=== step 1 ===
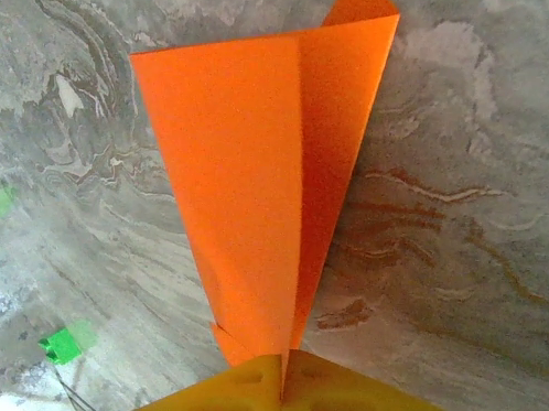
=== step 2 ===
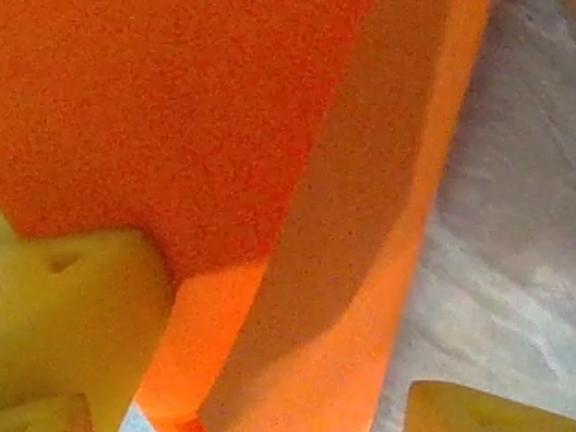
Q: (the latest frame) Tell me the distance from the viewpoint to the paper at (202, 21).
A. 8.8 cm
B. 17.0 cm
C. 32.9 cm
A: A
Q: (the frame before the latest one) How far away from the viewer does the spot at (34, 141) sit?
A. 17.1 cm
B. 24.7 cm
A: B
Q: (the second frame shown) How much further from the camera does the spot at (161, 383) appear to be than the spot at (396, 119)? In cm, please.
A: 2.1 cm.
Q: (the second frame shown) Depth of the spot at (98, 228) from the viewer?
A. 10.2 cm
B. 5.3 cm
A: A
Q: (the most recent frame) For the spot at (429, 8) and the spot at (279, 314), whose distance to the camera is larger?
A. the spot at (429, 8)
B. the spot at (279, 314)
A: B
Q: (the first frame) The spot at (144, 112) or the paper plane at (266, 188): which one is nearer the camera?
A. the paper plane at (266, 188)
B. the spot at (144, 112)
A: A
